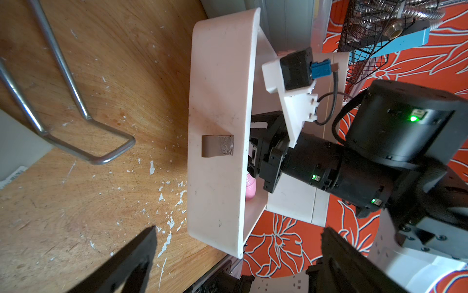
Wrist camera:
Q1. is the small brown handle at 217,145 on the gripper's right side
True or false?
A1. false

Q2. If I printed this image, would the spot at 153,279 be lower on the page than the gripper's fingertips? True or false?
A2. True.

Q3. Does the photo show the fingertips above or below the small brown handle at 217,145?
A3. Below.

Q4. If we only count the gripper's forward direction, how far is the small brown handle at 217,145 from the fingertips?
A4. 7.9 centimeters forward.

